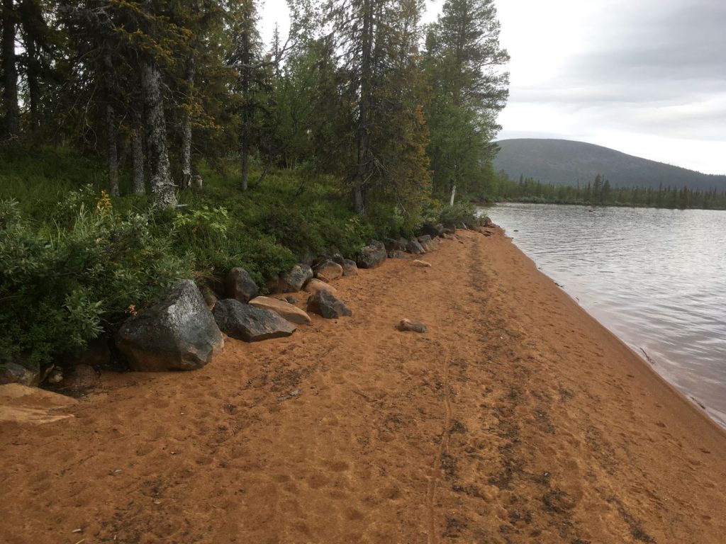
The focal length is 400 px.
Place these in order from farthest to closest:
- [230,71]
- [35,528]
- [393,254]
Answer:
[393,254]
[230,71]
[35,528]

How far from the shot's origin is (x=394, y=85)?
15.3m

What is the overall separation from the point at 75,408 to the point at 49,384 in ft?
1.99

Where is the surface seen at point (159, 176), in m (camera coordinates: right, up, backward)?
(-5.18, 2.44, -10.18)

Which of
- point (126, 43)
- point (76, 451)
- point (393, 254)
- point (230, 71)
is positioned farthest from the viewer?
point (393, 254)

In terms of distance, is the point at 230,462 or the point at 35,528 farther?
the point at 230,462

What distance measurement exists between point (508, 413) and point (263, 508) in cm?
320

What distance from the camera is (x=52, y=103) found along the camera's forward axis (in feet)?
32.3

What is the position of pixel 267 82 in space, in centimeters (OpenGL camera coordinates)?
(-367, 731, -1543)

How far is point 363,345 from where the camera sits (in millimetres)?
6883

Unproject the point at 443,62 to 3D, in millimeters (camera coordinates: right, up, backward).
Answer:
(5390, 14034, -26828)

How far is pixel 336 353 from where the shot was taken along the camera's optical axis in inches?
256

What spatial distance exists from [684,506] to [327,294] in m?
6.24

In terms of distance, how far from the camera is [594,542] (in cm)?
320

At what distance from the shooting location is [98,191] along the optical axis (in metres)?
10.7

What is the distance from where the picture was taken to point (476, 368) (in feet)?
20.7

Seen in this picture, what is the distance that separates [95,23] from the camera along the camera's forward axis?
9078 millimetres

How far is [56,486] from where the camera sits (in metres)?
3.32

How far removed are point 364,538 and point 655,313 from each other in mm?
11327

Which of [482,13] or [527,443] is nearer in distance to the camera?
[527,443]

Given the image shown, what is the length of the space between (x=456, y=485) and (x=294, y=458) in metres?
1.57

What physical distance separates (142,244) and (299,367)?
9.29 feet

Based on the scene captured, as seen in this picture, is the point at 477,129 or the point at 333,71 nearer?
the point at 333,71
